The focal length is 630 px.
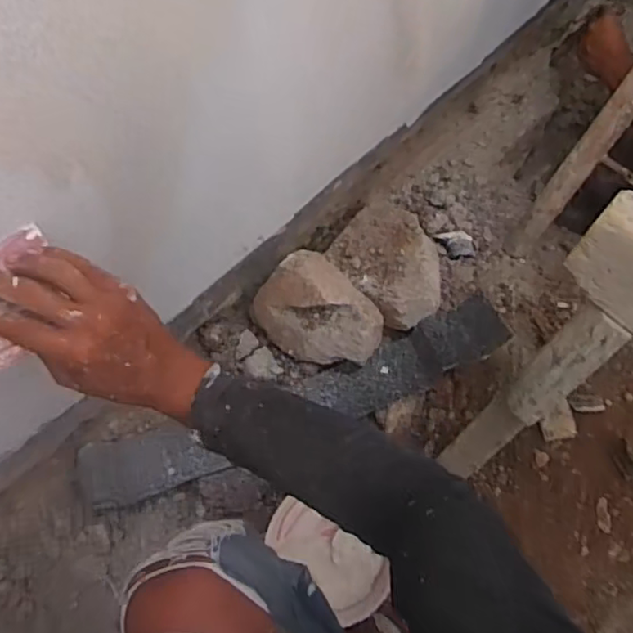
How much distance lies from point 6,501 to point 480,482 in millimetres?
665

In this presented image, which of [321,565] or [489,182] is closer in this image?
[321,565]

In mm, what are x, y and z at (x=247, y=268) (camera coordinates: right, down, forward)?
(-98, -68, 901)

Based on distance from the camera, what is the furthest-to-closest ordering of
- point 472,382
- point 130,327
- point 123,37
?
point 472,382 > point 130,327 > point 123,37

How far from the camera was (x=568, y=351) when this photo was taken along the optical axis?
1.708 feet

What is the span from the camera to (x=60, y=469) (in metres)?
0.900

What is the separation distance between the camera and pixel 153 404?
51.5 cm

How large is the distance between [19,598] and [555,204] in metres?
0.967

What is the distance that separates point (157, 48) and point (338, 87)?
0.972 ft

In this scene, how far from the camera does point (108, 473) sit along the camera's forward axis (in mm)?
904

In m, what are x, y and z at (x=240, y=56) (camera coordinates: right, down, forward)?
(-0.068, -0.231, 0.560)

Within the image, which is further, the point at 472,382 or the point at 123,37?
the point at 472,382

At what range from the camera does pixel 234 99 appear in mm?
601

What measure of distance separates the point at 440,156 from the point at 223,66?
0.662 meters

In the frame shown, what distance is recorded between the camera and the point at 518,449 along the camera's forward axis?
2.935 feet

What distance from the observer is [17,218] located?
1.619 feet

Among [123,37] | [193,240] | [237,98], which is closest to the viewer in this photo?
[123,37]

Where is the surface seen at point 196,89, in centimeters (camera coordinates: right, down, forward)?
(-10.3, -19.6, 54.6)

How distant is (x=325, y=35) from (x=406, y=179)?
50.4 cm

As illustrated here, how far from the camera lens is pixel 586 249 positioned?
465 mm

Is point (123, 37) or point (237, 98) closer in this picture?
point (123, 37)

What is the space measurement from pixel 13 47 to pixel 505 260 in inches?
33.19

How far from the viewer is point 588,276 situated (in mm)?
474
